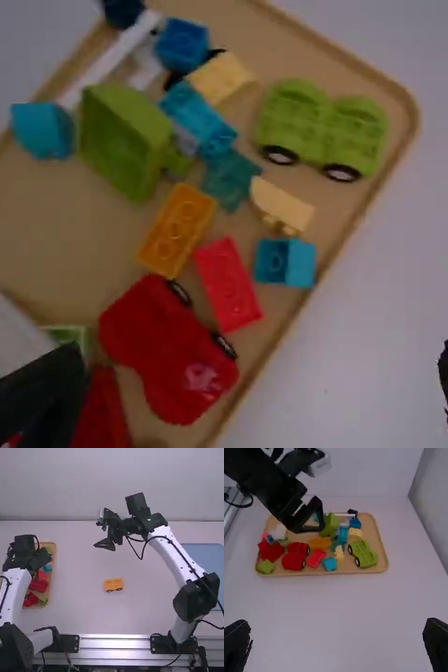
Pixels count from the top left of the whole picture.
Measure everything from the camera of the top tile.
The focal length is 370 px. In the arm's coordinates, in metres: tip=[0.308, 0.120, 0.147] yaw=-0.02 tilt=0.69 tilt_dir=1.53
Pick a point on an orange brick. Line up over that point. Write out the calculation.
Orange brick: pixel (177, 229)
Going straight down, the gripper lands at: (261, 330)
Error right in the picture ≈ -0.059 m
Error up in the picture ≈ 0.071 m
Picture right, in the arm's axes = (cos(yaw), sin(yaw)) = (cos(-0.02), sin(-0.02)) = (1.000, -0.020)
Picture up, in the arm's axes = (-sin(yaw), cos(yaw)) = (0.020, 1.000)
Move = error right * picture right + error up * picture up = -0.059 * (1.000, -0.020) + 0.071 * (0.020, 1.000) = (-0.058, 0.072) m
Goal = tip + move = (0.308, 0.120) + (-0.058, 0.072) = (0.250, 0.192) m
Length of the move = sqrt((-0.058)^2 + 0.072^2) = 0.092 m
Lined up already (within 0.02 m)? 0.092 >= 0.02, so no
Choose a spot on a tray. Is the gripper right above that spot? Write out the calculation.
Tray: pixel (10, 226)
Going straight down, the gripper lands at: (261, 330)
Error right in the picture ≈ -0.194 m
Error up in the picture ≈ 0.079 m
Picture right, in the arm's axes = (cos(yaw), sin(yaw)) = (cos(-0.02), sin(-0.02)) = (1.000, -0.020)
Picture up, in the arm's axes = (-sin(yaw), cos(yaw)) = (0.020, 1.000)
Move = error right * picture right + error up * picture up = -0.194 * (1.000, -0.020) + 0.079 * (0.020, 1.000) = (-0.192, 0.083) m
Goal = tip + move = (0.308, 0.120) + (-0.192, 0.083) = (0.116, 0.203) m
Length of the move = sqrt((-0.192)^2 + 0.083^2) = 0.209 m
Lined up (within 0.02 m)? 0.209 >= 0.02, so no
